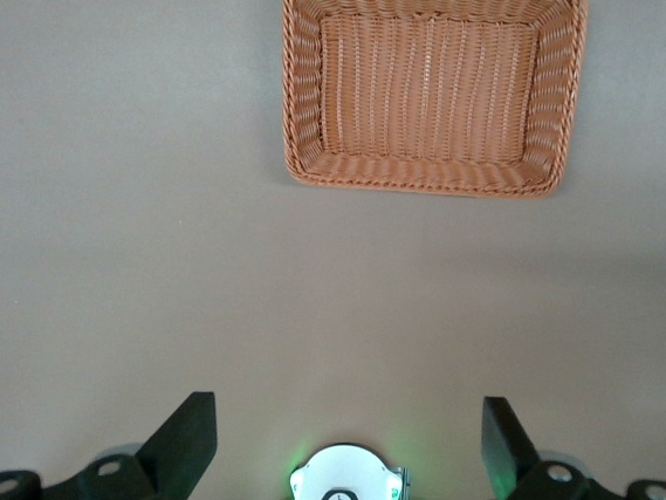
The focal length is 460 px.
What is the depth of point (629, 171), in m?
0.614
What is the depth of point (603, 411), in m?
0.721
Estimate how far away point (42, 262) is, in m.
0.672
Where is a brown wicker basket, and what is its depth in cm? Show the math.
Position in the image: (430, 81)
Opposite edges: (284, 73), (576, 91)
Size in the image = √((576 − 284)² + (91 − 73)²) = 293 px
Actual size ≈ 34.3 cm
Distance from the camera = focal length × actual size / size in the image = 460 × 34.3 / 293 = 53.8 cm
